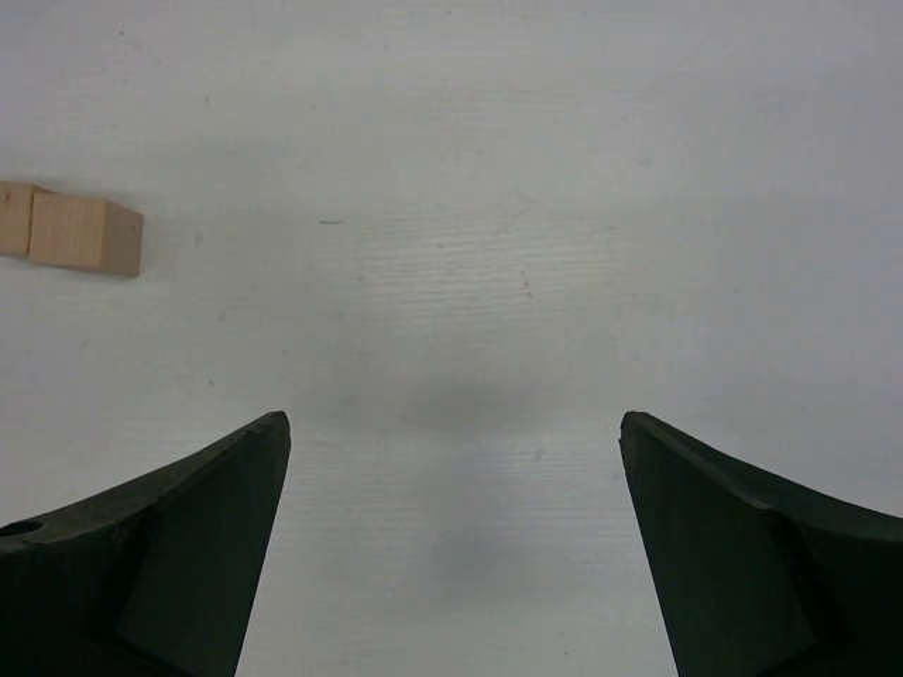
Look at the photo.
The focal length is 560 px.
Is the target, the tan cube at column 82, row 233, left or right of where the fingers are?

It's left for the tan cube at column 82, row 233.

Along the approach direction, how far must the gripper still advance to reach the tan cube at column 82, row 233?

Around 9.8 cm to go.

